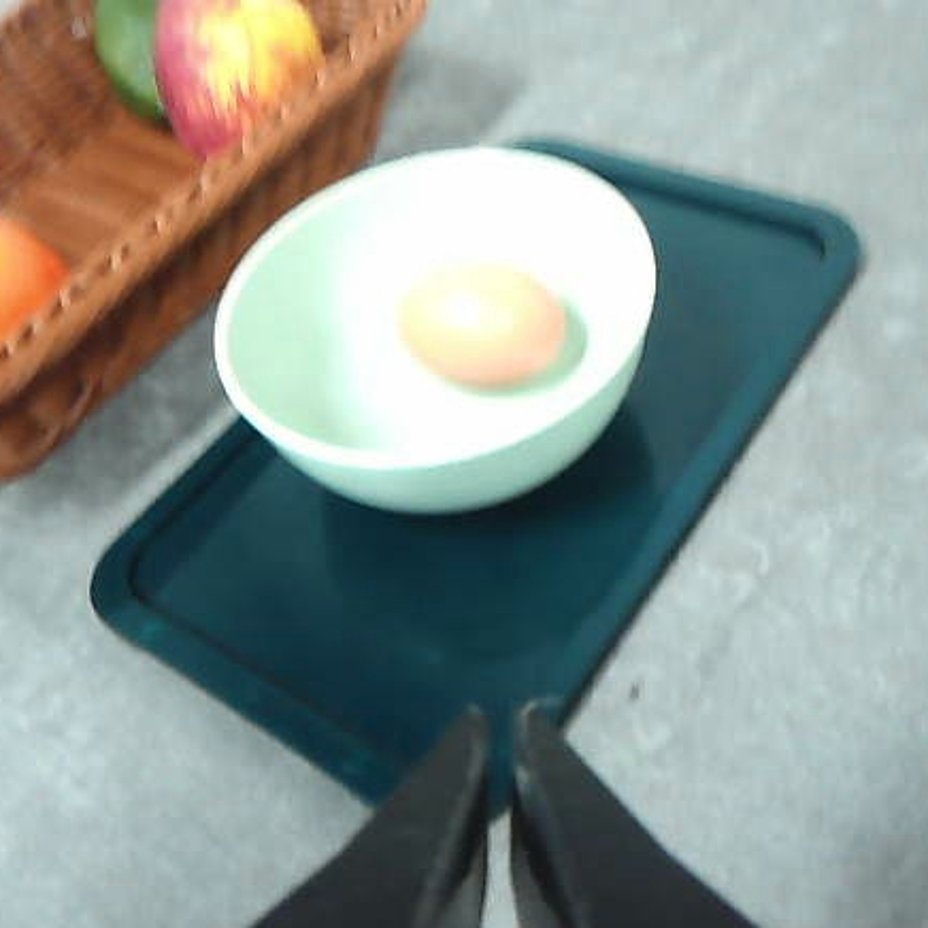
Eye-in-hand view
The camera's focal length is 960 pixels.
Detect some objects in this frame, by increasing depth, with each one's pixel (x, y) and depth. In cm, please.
- dark green tray: [352, 635], 29.5 cm
- brown egg: [486, 324], 31.2 cm
- light green bowl: [309, 350], 32.6 cm
- red yellow apple: [222, 67], 37.4 cm
- green avocado: [124, 30], 42.2 cm

